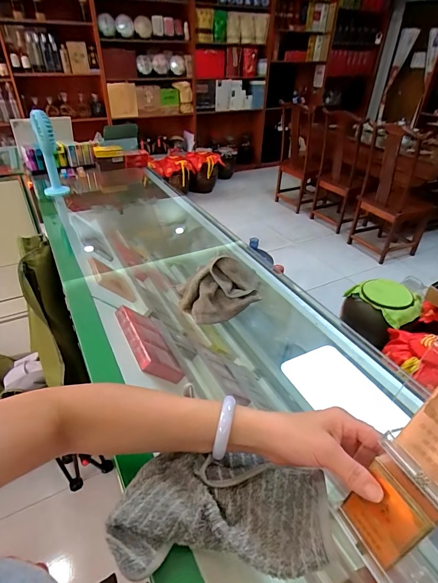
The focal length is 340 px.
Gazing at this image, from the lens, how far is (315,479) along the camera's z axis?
330 mm

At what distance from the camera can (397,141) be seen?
2.280 m

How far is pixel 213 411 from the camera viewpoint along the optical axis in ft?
1.097

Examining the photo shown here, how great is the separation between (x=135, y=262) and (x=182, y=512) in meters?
0.983

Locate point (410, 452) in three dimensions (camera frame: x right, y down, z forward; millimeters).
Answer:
(148, 125, 262)

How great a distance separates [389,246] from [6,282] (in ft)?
7.862

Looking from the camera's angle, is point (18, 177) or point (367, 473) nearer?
point (367, 473)

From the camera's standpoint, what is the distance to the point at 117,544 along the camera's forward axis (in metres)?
0.299

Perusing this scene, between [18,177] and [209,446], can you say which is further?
[18,177]

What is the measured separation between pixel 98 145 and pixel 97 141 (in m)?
0.018

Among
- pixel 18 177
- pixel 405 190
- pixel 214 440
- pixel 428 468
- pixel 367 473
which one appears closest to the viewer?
pixel 428 468

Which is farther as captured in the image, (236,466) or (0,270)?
(0,270)

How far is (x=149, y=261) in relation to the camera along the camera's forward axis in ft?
4.045

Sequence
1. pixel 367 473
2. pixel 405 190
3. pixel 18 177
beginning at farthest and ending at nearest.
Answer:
1. pixel 405 190
2. pixel 18 177
3. pixel 367 473

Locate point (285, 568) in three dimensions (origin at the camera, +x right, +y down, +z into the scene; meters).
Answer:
(0.056, 0.231, 0.282)

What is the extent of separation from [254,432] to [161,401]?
95 mm

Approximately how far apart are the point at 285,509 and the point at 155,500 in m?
0.125

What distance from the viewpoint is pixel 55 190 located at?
96.1 centimetres

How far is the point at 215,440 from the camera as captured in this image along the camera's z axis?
1.076ft

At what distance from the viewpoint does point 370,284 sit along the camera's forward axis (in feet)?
5.493

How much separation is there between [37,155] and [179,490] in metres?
1.074

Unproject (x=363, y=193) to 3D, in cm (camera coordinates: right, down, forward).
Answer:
(111.0, -75.2, 259.4)

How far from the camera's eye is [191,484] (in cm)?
32.7
